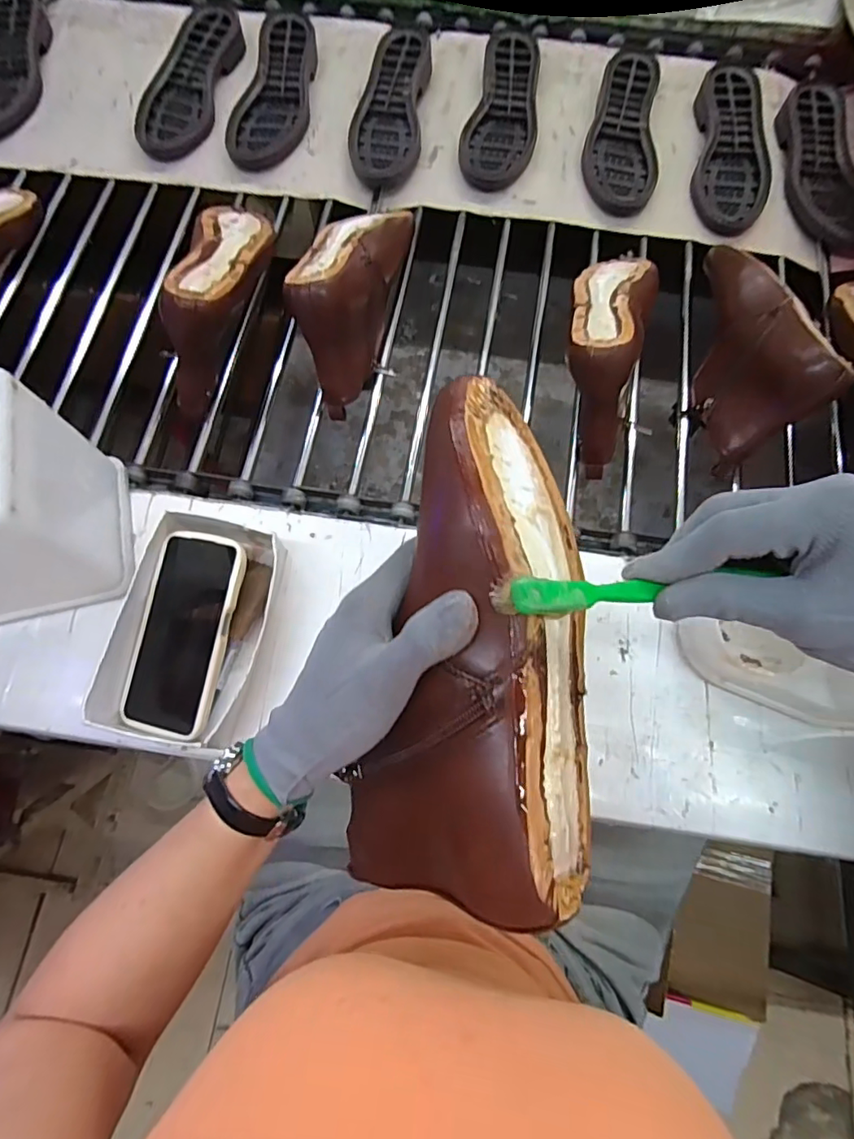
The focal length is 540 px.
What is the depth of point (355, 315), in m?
0.55
